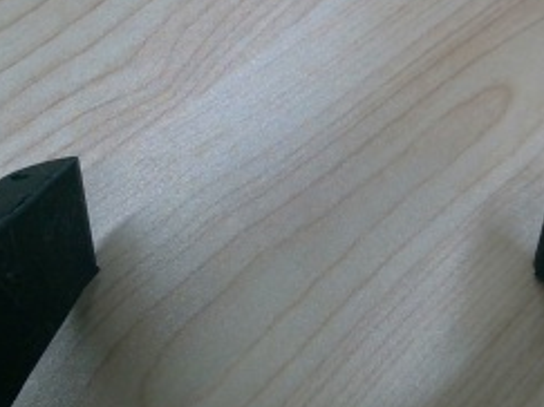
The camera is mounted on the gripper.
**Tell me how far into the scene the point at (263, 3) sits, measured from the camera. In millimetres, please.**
122

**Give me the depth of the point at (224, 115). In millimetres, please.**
110

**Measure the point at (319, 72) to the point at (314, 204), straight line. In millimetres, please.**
34

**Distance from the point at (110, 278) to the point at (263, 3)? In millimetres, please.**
76

